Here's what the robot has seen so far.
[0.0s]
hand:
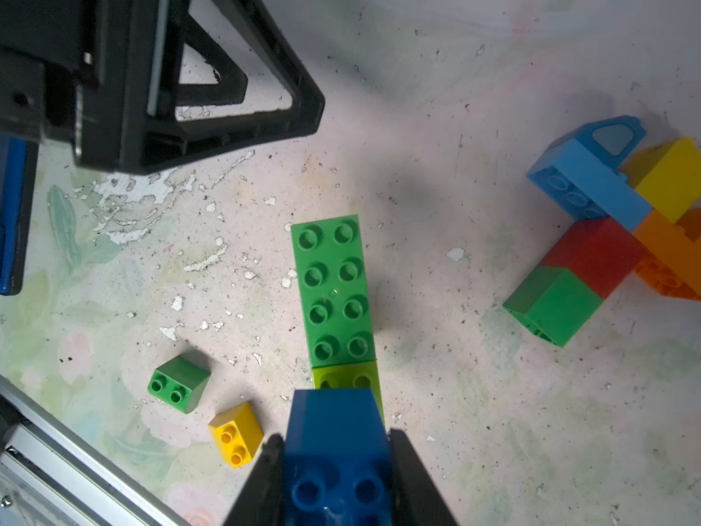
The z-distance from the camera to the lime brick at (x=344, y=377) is 14.1 centimeters.
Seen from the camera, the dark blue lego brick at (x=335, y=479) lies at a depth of 8.0 centimeters.
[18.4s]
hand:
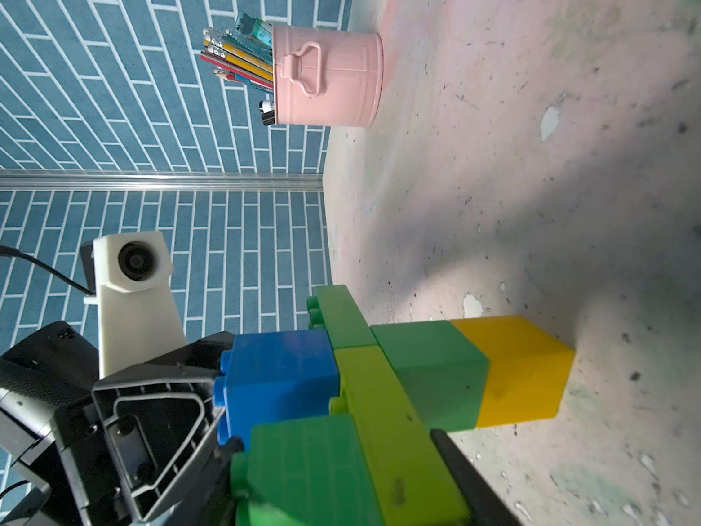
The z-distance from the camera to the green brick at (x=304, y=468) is 6.9 centimeters.
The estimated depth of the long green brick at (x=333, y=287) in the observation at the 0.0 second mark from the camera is 14.0 centimeters.
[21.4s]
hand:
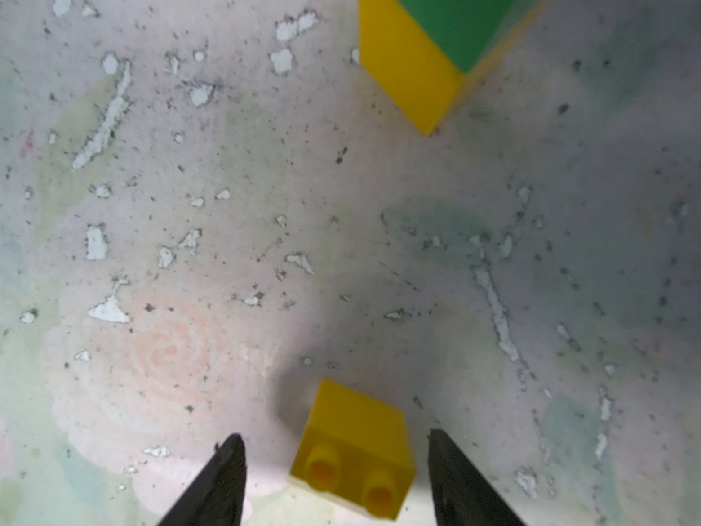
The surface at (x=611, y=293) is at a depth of 10.2 centimeters.
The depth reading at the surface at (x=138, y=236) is 10.7 centimeters.
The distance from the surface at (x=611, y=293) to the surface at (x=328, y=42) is 11.8 centimeters.
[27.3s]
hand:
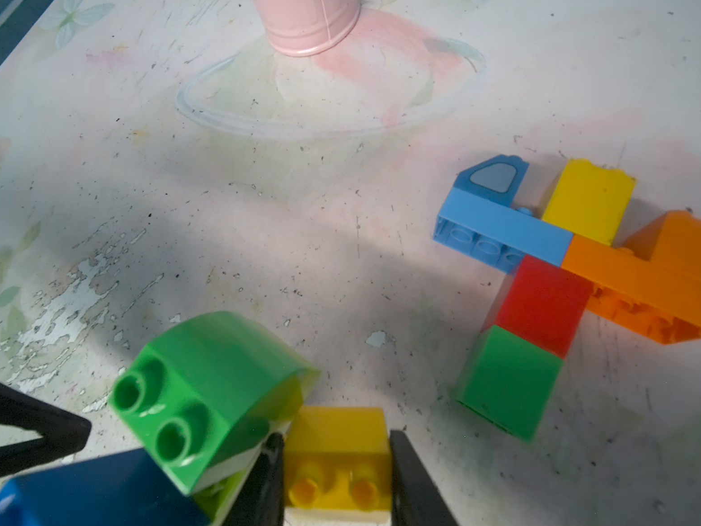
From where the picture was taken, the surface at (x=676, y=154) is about 20.5 centimeters away.
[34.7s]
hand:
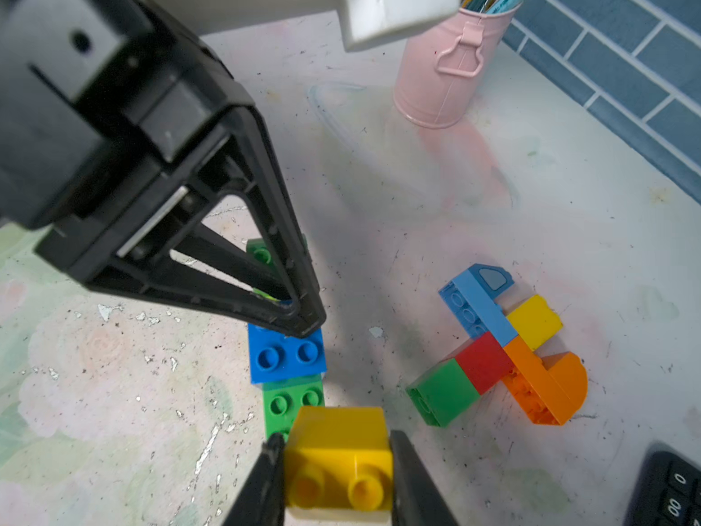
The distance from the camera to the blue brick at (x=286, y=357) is 12.4 centimeters.
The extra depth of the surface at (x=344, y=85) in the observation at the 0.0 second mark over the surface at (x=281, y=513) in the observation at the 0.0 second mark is 15.6 centimeters.
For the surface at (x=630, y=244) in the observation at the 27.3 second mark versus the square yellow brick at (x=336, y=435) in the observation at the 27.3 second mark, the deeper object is the surface at (x=630, y=244) in the observation at the 27.3 second mark.
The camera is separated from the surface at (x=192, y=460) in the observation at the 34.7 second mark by 21.7 centimeters.
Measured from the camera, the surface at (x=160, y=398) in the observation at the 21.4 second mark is 11.1 centimeters away.
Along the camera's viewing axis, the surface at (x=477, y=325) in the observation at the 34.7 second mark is 27.3 centimeters out.
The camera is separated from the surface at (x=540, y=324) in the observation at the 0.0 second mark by 20.8 centimeters.
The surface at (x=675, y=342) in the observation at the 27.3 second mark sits 16.2 centimeters from the camera.
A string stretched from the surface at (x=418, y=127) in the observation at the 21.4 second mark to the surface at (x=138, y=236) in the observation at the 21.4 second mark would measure 10.5 centimeters.
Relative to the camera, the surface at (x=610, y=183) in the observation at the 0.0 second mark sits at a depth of 20.7 centimeters.
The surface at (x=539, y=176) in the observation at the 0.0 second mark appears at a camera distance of 23.0 centimeters.
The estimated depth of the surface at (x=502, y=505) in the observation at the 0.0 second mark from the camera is 24.4 centimeters.
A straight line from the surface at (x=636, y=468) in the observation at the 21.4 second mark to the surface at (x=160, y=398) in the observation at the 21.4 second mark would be 16.9 centimeters long.
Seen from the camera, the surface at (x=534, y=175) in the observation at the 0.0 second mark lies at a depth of 23.1 centimeters.
